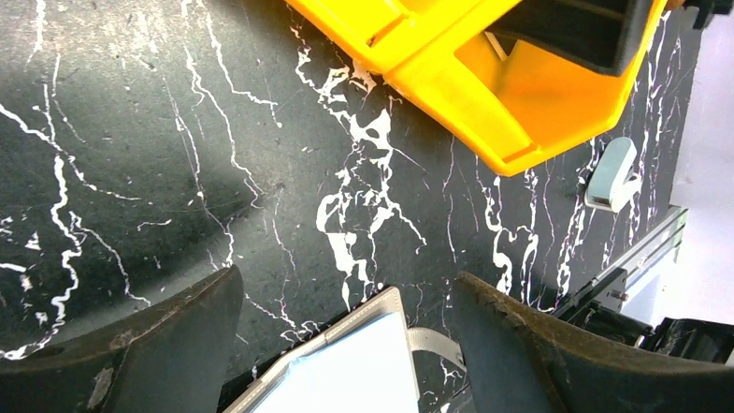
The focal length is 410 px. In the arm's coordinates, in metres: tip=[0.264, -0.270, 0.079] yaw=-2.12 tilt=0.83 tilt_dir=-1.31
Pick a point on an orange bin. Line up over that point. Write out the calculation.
Orange bin: at (524, 103)
Where the gripper would land: (265, 232)
Offset right in the image: about 0.163 m
Offset up in the image: about 0.060 m
Image right, in the arm's axes = (cos(yaw), sin(yaw)) = (cos(-2.12), sin(-2.12)) = (-0.522, -0.853)
Image up, in the arm's axes = (-sin(yaw), cos(yaw)) = (0.853, -0.522)
Move = offset right * image right + offset up * image up = 0.163 * (-0.522, -0.853) + 0.060 * (0.853, -0.522) = (-0.034, -0.170) m
Goal = tip + move = (0.264, -0.270) + (-0.034, -0.170) = (0.230, -0.440) m
Distance to move = sqrt((-0.034)^2 + (-0.170)^2) = 0.173 m
Lined up to begin with (within 0.02 m)? 0.173 >= 0.02, so no
